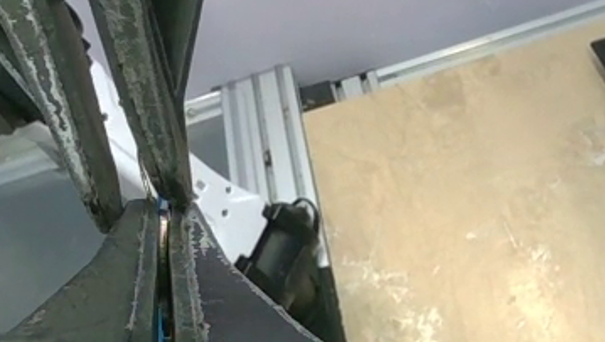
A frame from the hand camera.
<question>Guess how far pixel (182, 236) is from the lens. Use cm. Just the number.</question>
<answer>11.6</answer>
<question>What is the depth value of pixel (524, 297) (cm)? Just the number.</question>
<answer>65.6</answer>
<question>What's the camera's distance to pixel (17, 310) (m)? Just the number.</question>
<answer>0.797</answer>
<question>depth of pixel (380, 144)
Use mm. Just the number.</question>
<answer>781</answer>
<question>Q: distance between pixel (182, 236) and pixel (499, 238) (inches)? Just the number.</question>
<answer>23.9</answer>
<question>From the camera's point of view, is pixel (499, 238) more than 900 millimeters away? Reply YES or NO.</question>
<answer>NO</answer>
